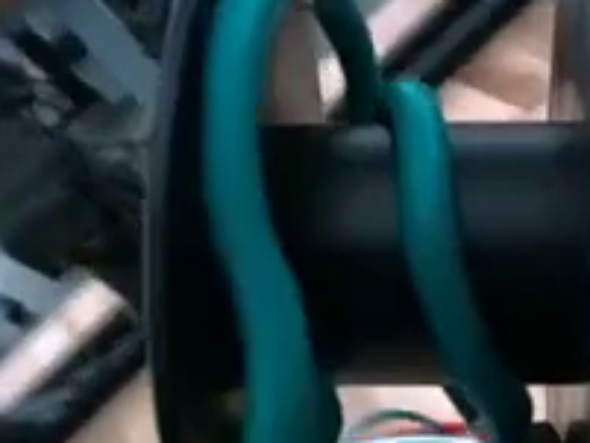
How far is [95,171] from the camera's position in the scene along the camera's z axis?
67.8cm

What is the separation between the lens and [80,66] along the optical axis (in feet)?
7.819

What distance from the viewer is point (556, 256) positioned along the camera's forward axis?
0.318 ft

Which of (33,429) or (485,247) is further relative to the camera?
(33,429)

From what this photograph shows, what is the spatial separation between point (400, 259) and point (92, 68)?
2.341 metres

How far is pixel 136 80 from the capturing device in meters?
2.366

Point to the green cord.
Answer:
(256, 218)

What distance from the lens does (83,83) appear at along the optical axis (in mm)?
2427

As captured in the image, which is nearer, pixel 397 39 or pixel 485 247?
pixel 485 247

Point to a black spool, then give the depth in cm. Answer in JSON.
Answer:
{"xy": [388, 244], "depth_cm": 10.2}

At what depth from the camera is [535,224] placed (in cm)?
9.8

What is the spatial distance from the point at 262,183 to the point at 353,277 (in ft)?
0.047

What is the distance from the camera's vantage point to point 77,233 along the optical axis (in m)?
0.674

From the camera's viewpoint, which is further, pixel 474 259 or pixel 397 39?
pixel 397 39

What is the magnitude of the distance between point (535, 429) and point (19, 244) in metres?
0.609

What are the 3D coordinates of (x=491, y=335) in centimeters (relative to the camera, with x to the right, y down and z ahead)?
(2.1, 1.2, 10.0)

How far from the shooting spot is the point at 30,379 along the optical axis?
0.817 m

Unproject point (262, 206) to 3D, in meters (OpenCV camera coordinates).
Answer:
(-0.003, -0.001, 0.098)
